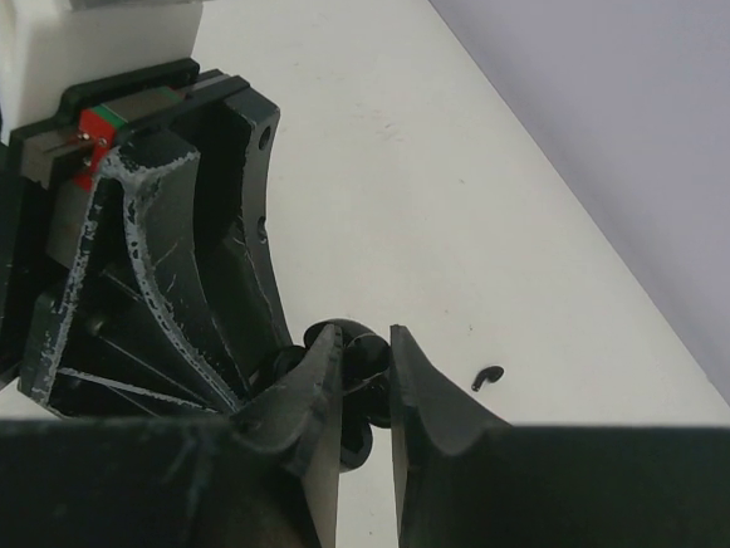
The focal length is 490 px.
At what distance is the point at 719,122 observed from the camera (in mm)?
506

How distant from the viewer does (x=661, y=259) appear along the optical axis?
0.593m

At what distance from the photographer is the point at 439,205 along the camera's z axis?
1.633ft

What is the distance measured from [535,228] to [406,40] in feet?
0.936

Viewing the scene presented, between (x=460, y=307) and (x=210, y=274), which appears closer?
(x=210, y=274)

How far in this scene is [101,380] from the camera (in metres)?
0.145

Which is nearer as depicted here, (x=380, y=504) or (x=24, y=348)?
(x=24, y=348)

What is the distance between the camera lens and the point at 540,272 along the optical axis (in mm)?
523

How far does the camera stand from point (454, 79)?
622 mm

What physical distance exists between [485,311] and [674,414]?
0.257 metres

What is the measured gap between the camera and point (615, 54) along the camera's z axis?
55.7 cm

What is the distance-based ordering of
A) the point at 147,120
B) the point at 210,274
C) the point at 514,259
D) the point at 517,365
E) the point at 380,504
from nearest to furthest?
1. the point at 147,120
2. the point at 210,274
3. the point at 380,504
4. the point at 517,365
5. the point at 514,259

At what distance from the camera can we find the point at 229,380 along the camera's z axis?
0.148m

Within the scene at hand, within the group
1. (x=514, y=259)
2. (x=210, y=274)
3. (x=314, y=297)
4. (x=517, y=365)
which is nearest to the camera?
(x=210, y=274)

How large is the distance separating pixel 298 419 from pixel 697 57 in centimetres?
60.8

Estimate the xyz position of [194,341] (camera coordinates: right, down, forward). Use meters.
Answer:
(-0.047, 0.019, 0.135)

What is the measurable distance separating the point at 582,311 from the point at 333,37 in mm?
408

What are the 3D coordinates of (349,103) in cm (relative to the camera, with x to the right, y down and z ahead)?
(-1.6, -17.6, 50.7)

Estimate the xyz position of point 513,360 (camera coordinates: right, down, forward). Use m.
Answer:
(0.137, 0.079, 0.447)

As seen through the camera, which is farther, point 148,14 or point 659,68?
point 659,68

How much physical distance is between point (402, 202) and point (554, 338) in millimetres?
204

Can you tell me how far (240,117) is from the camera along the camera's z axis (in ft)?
0.455

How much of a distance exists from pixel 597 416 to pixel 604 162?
0.320 metres
